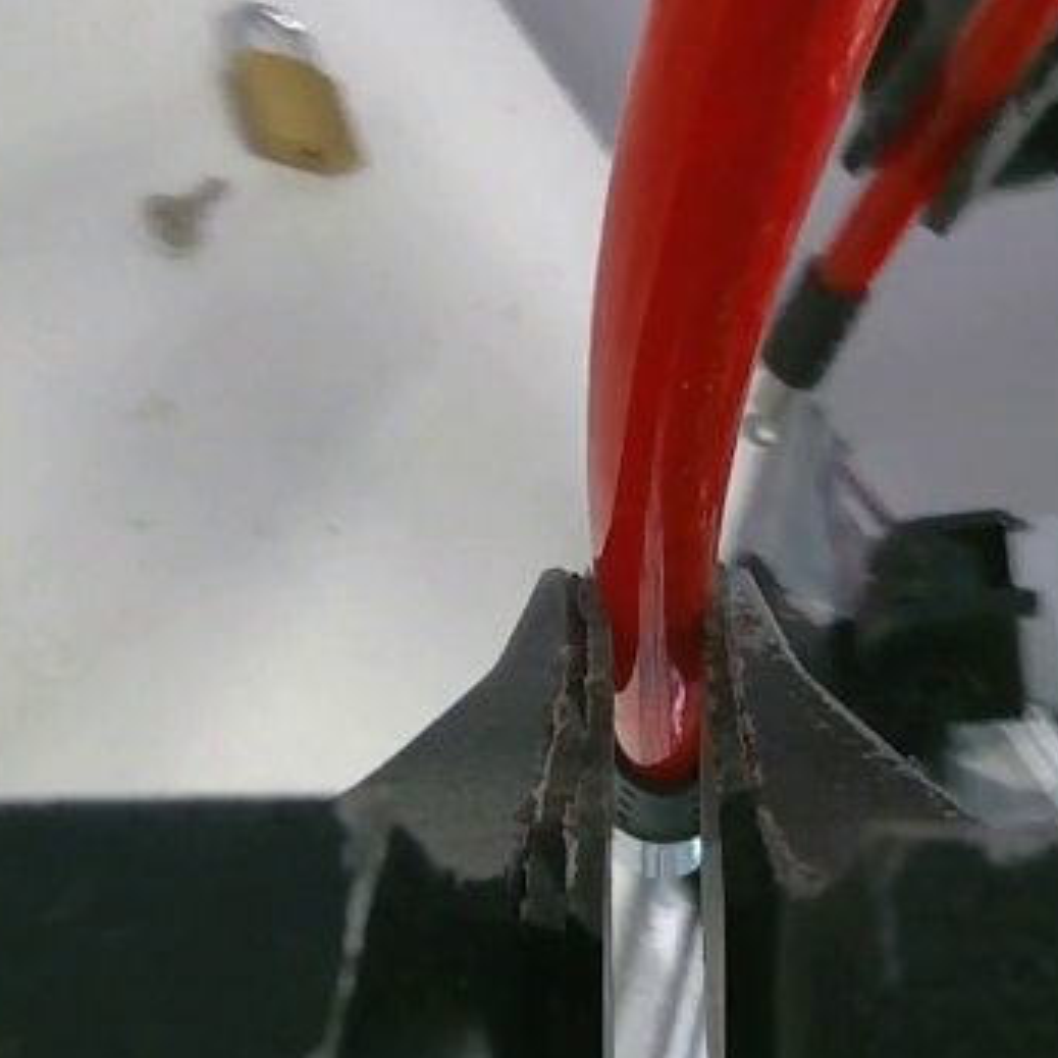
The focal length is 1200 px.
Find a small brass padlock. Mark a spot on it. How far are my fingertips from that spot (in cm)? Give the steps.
Where the fingertips would meet: at (665, 595), depth ≈ 14.9 cm
Small brass padlock: at (292, 117), depth ≈ 45.2 cm
Ahead = object depth − fingertip depth = 45.2 − 14.9 = 30.3 cm
Right of the fingertips ≈ -14.1 cm
Down from the fingertips ≈ -14.3 cm
Distance = √(ahead² + right² + down²) = √(30.3² + (-14.1)² + (-14.3)²) = 36.4 cm
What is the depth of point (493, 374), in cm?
51.3
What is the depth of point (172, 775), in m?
0.31
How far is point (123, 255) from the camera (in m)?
0.38
